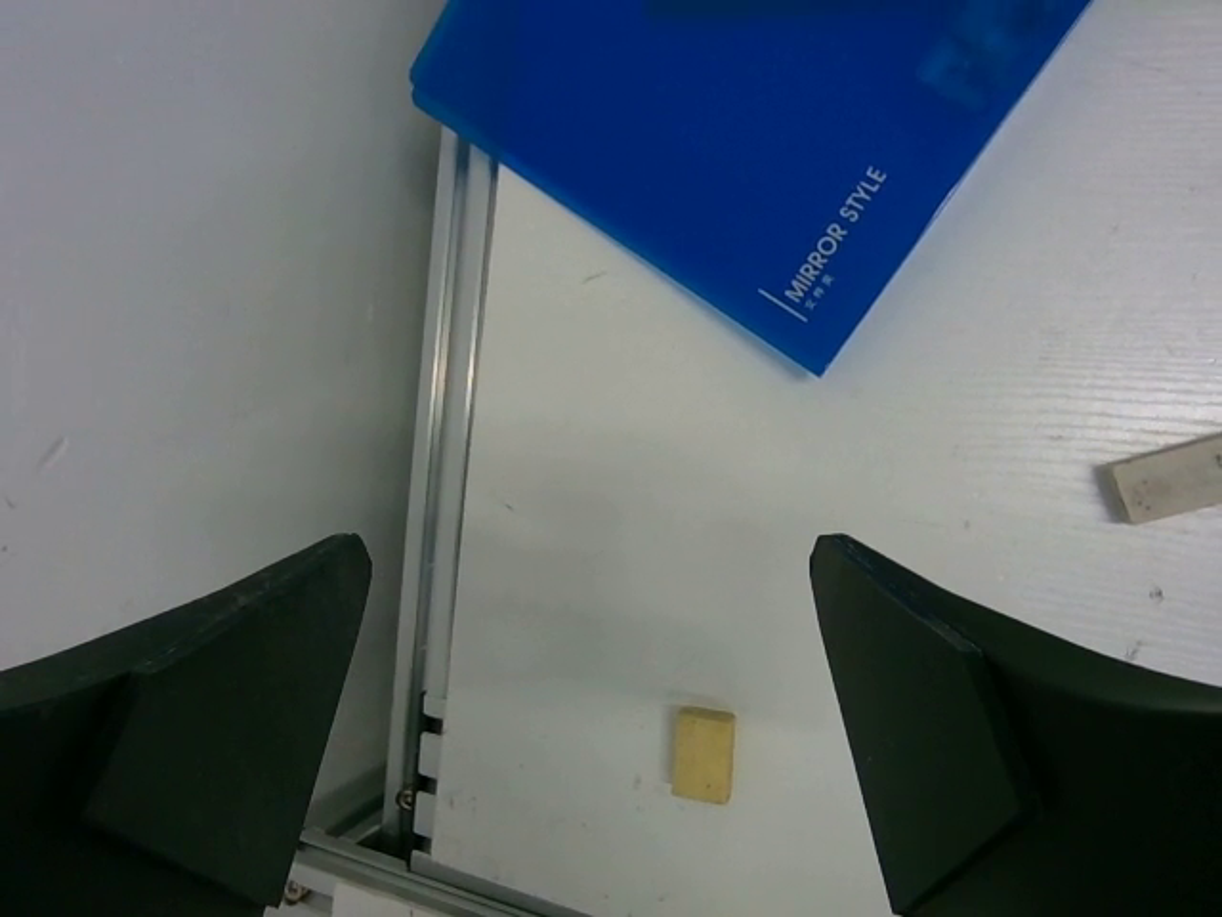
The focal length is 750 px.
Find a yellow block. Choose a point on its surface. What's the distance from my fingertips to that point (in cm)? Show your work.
Where the fingertips would meet: at (586, 550), depth: about 14.9 cm
Yellow block: at (703, 755), depth: about 28.3 cm
Forward = object depth - fingertip depth = 28.3 - 14.9 = 13.4 cm
Right of the fingertips: about 3.9 cm
Down from the fingertips: about 9.3 cm
Straight-line distance = sqrt(forward^2 + right^2 + down^2) = sqrt(13.4^2 + 3.9^2 + 9.3^2) = 16.8 cm
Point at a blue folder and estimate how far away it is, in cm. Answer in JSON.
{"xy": [764, 134], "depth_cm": 27.5}
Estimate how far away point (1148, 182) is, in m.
0.24
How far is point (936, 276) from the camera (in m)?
0.27
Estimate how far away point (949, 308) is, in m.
0.26
